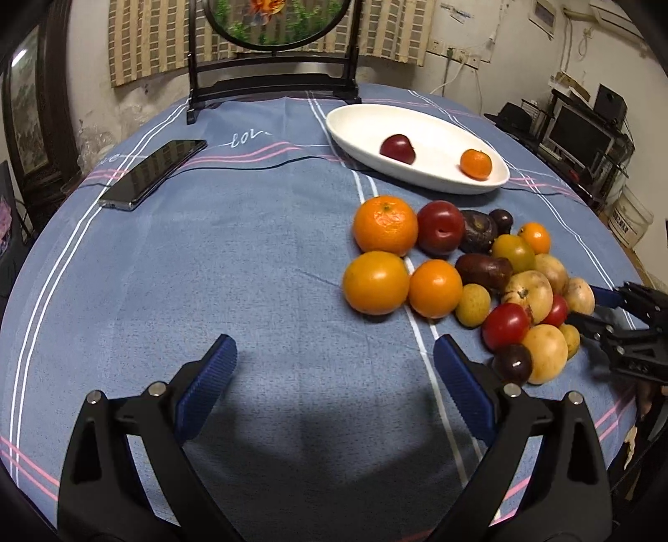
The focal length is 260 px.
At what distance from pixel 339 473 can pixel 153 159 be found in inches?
14.60

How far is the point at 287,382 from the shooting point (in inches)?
4.63

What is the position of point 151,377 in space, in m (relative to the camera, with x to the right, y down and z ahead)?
(-0.102, 0.063, 0.106)

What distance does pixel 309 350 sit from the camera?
13.1 centimetres

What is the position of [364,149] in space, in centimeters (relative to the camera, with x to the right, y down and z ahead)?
(3.0, -11.1, 22.9)

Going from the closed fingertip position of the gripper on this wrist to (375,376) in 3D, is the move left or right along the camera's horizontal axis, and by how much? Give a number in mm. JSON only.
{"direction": "right", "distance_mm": 22}

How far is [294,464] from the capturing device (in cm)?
9.0

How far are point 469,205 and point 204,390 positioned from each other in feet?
0.916

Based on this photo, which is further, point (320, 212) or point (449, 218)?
point (320, 212)

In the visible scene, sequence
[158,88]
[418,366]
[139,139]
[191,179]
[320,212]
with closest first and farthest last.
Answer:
[418,366] < [320,212] < [191,179] < [139,139] < [158,88]

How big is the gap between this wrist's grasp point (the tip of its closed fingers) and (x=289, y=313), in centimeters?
3.0

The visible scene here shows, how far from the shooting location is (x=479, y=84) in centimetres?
99.3

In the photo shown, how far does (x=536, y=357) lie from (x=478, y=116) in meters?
0.697

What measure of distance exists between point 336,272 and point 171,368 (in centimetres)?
12.0

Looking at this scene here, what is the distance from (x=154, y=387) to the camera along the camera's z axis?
63 mm

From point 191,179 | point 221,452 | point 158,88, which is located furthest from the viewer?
point 158,88

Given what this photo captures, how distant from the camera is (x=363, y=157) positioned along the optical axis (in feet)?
0.792

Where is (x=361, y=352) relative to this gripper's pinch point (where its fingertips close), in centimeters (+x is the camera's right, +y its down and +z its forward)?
(1.5, 1.3, 0.4)

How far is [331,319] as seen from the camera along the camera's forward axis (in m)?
0.146

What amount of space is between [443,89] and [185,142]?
1293 millimetres

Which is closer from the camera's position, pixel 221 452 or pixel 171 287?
pixel 221 452

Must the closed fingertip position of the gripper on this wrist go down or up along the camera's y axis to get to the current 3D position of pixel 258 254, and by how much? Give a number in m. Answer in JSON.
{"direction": "up", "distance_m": 0.042}

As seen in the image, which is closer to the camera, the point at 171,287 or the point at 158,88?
the point at 171,287

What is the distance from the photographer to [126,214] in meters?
0.193

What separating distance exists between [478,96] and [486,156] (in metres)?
1.279

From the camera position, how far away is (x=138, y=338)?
0.392 feet

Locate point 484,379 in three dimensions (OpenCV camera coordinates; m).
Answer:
(0.052, 0.040, 0.071)
